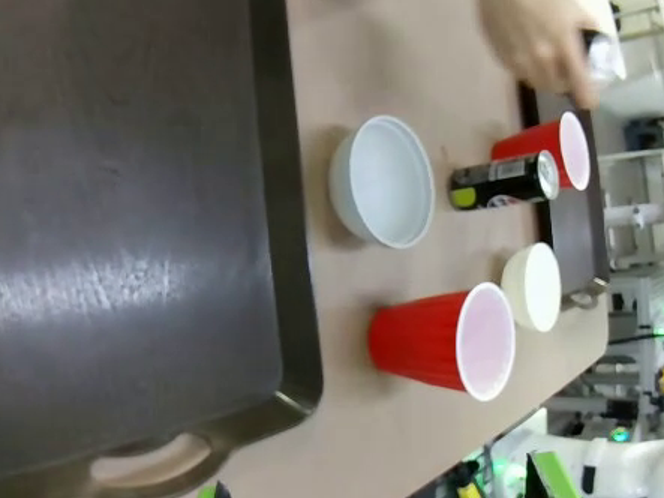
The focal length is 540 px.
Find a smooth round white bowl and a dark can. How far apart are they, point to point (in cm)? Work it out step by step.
Smooth round white bowl: pixel (531, 287), depth ≈ 65.9 cm
Dark can: pixel (507, 182), depth ≈ 53.6 cm
Gap across the image ≈ 13.0 cm
Depth gap = 65.9 - 53.6 = 12.3 cm
Straight-line distance = √(gap across the image² + depth gap²) = √(13.0² + 12.3²) = 17.9 cm
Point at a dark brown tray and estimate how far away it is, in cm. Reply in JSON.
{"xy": [105, 291], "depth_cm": 31.4}
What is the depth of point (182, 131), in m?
0.360
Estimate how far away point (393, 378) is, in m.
0.524
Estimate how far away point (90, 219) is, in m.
0.308
